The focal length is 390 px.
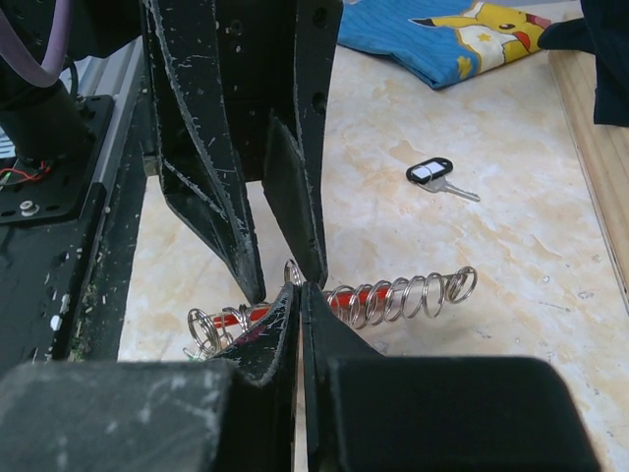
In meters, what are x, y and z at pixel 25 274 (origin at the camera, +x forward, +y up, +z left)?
(0.283, -0.026, 0.215)

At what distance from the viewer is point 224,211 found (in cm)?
15.8

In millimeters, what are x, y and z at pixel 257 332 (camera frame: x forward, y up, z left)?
(95, -23, 14)

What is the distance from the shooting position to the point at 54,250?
0.979 feet

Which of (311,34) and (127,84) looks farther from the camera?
(127,84)

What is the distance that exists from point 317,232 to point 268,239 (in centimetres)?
13.8

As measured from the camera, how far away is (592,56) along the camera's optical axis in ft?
1.200

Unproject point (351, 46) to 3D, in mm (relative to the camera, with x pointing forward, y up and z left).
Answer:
(512, 257, -49)

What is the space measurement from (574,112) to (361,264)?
0.283 m

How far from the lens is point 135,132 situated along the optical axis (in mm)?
422

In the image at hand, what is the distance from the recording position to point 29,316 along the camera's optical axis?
0.260 metres

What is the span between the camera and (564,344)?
0.236m

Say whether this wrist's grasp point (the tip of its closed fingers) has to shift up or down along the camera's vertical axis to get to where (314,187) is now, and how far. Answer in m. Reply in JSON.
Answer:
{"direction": "up", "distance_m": 0.043}

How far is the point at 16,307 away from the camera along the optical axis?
10.40 inches

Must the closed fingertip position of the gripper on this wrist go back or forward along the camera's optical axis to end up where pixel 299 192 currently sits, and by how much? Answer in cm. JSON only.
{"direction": "forward", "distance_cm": 1.9}

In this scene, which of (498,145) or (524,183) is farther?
(498,145)

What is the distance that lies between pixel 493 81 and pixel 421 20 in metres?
0.162

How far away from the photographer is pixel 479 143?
1.224 ft

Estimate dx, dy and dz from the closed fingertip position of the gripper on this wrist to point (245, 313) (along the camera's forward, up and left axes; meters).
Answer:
(0.014, -0.011, 0.026)

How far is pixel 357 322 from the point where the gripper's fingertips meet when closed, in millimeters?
42

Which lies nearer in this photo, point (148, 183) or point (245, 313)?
point (245, 313)

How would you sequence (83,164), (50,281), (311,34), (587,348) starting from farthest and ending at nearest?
(83,164) → (50,281) → (587,348) → (311,34)

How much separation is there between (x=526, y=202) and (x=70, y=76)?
0.535 m

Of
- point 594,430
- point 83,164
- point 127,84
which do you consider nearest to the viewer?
point 594,430

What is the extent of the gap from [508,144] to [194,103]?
0.329 metres

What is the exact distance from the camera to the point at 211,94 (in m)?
0.144

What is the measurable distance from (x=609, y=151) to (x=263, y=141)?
0.915ft
